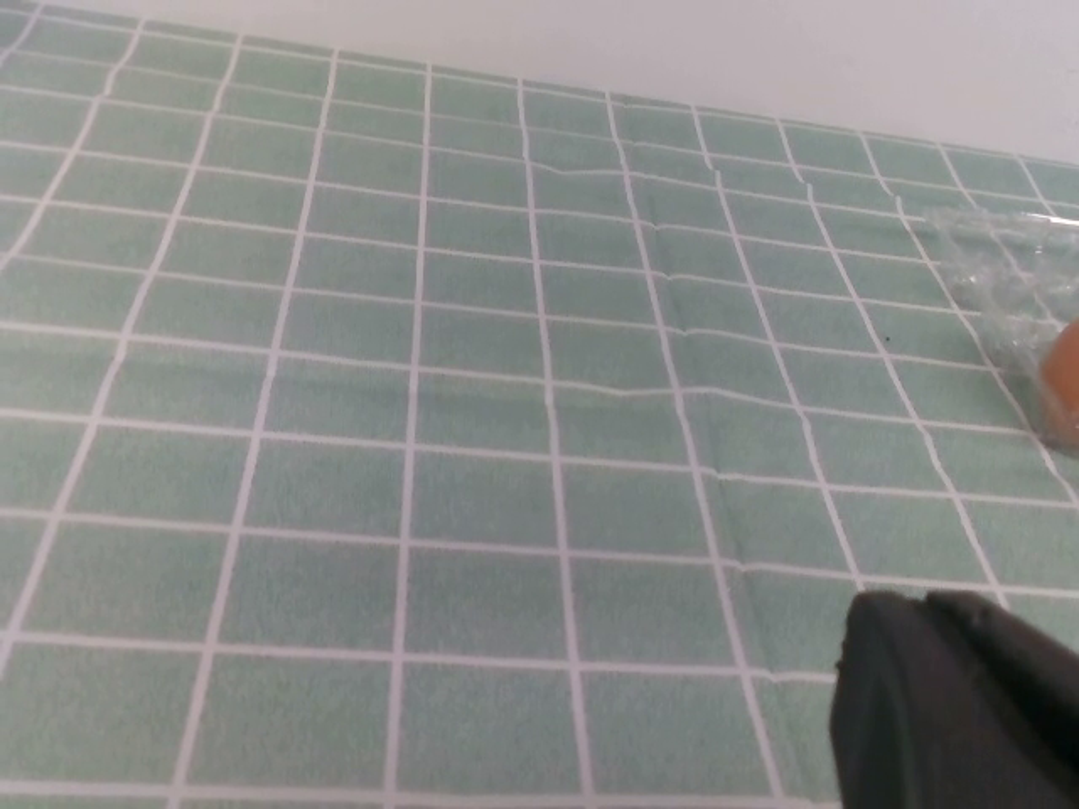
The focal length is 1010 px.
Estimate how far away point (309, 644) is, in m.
0.30
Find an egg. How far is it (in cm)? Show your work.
Location: (1062, 361)
Edges: (1059, 336), (1059, 444)
Size in pixels = 444 − 336 = 108 px
Physical size ≈ 4.4 cm
Distance = focal length × physical size ÷ size in pixels = 1010 × 4.4 ÷ 108 = 41.1 cm
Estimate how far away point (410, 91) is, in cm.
56.2
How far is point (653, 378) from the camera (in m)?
0.41
